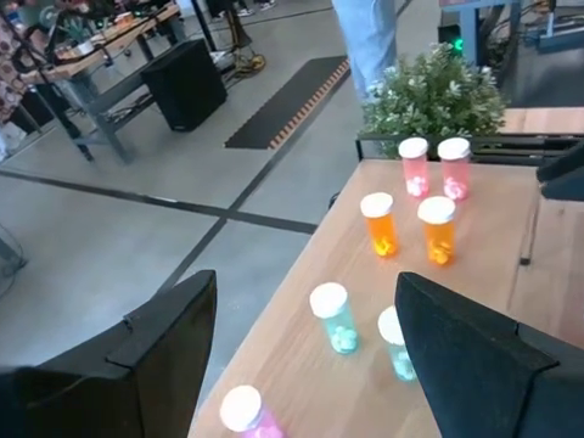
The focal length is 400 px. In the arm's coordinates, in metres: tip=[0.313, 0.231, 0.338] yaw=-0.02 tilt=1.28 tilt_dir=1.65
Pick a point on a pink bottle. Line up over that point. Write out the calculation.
Pink bottle: at (241, 411)
Where the gripper would land: below the picture
Offset right in the picture ≈ -0.084 m
Offset up in the picture ≈ 0.047 m
Picture right, in the arm's axes = (cos(yaw), sin(yaw)) = (cos(-0.02), sin(-0.02)) = (1.000, -0.020)
Picture up, in the arm's axes = (-sin(yaw), cos(yaw)) = (0.020, 1.000)
Move = offset right · picture right + offset up · picture up = -0.084 · (1.000, -0.020) + 0.047 · (0.020, 1.000) = (-0.083, 0.049) m
New position = tip + move = (0.313, 0.231) + (-0.083, 0.049) = (0.230, 0.280) m
Length of the move = √((-0.083)² + 0.049²) = 0.096 m
Lined up to begin with (within 0.02 m)? 0.096 ≥ 0.02, so no
